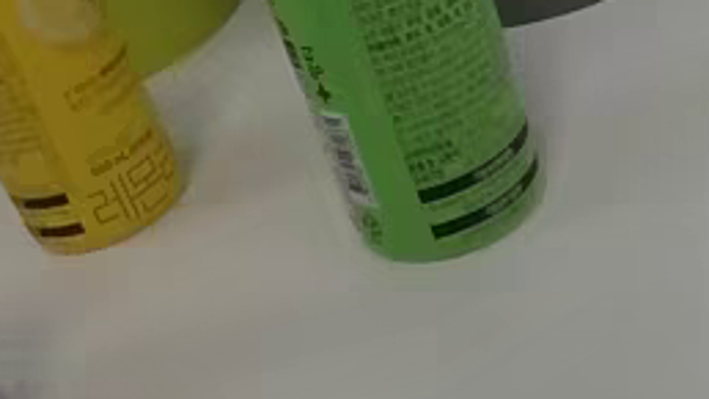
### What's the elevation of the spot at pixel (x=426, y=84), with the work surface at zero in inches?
2.3 in.

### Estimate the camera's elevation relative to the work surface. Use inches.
7.4 in.

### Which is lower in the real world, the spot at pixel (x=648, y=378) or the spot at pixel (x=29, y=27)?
The spot at pixel (x=648, y=378).

